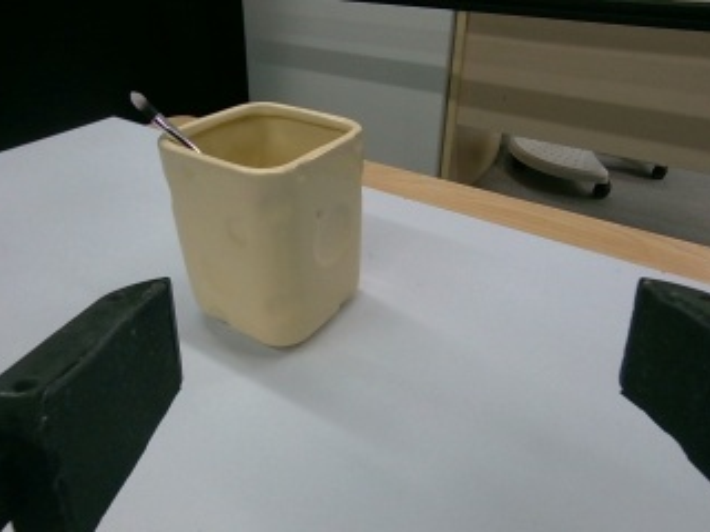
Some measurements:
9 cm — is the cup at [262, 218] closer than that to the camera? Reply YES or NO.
NO

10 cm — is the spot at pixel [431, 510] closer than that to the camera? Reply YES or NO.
NO

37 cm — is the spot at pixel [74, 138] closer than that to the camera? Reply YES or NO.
NO

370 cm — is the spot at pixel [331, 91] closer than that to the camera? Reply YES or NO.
YES

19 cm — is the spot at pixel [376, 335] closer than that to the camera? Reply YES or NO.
NO

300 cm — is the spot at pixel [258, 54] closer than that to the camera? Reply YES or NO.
YES

